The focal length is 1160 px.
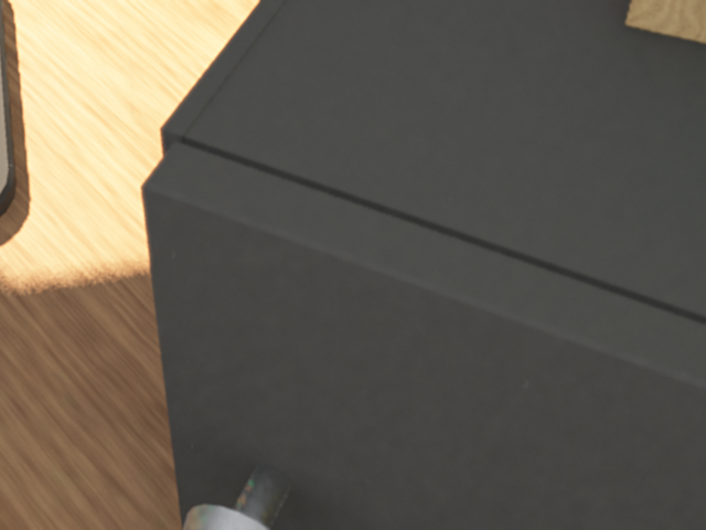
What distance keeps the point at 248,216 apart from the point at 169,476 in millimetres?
192

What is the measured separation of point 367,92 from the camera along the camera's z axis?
0.801 feet

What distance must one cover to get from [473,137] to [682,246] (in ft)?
0.154

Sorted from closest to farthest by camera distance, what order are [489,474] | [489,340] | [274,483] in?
1. [489,340]
2. [489,474]
3. [274,483]

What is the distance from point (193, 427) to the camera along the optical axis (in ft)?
0.941

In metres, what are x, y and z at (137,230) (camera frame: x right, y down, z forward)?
(-0.085, -0.014, 0.458)

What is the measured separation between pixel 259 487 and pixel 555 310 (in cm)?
10.3

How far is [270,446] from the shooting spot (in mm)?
278

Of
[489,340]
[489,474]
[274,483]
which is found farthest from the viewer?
[274,483]

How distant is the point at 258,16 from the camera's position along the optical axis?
258 millimetres

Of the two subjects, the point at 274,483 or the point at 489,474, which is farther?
the point at 274,483

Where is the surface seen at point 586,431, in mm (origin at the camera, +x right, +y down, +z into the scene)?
(45, 32, 224)

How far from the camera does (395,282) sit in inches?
8.44

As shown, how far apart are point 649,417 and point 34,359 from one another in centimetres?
26.4

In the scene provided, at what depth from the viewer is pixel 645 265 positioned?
218mm

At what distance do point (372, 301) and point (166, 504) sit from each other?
188 millimetres

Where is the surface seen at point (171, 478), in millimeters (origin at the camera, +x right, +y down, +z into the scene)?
(-61, 71, 389)

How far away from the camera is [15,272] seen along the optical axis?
441mm

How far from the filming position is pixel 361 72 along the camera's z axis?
24.8 centimetres

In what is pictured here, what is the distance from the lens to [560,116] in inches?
9.55

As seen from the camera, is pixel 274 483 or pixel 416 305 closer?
pixel 416 305

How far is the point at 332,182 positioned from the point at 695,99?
82 millimetres
